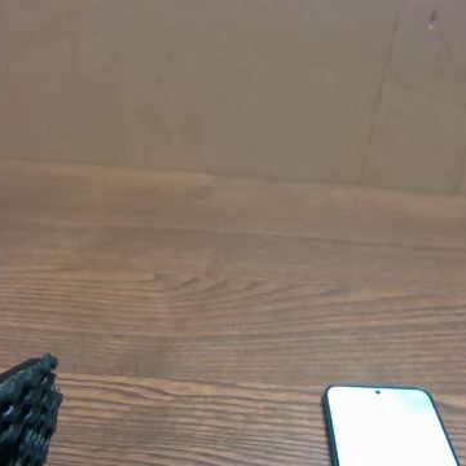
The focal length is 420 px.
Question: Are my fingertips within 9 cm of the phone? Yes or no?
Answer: no

